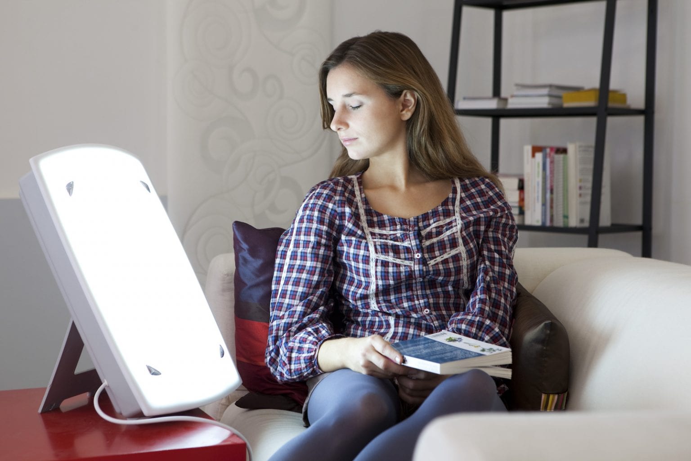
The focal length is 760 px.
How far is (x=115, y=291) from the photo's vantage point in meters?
1.25

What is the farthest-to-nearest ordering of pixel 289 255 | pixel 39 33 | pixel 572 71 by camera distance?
pixel 572 71, pixel 39 33, pixel 289 255

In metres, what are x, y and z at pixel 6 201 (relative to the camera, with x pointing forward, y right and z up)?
(2.36, -1.05, 0.09)

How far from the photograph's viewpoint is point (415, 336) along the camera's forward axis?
1566 millimetres

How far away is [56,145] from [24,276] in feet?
1.41

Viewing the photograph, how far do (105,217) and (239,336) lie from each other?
0.50 m

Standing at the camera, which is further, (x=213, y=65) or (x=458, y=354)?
(x=213, y=65)

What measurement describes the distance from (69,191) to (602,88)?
1984 millimetres

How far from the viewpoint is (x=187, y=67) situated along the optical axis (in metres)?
2.61

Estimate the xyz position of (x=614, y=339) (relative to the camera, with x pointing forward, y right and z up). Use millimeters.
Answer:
(1438, 508, -205)

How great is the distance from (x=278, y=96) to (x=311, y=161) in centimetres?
28

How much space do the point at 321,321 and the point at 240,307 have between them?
0.72ft

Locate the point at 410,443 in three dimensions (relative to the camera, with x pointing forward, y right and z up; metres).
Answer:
(1.22, 0.10, -0.34)

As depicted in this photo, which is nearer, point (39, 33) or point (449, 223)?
point (449, 223)

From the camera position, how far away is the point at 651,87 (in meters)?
2.75

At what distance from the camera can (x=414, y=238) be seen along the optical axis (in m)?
1.62

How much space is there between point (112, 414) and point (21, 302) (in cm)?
124

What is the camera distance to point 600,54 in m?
3.01

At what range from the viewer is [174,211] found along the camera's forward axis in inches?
104

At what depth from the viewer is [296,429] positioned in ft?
4.84

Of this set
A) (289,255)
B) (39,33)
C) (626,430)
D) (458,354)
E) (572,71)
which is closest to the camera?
(626,430)

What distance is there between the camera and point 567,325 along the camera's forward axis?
5.25 feet

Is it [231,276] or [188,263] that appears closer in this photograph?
[188,263]
